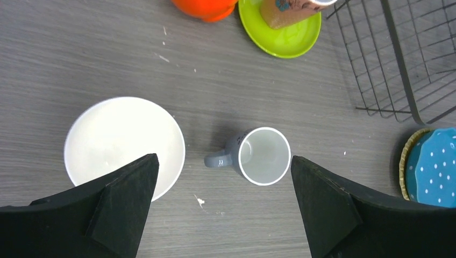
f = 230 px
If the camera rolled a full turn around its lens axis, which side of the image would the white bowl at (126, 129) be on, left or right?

left

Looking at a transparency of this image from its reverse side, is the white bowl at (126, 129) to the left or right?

right

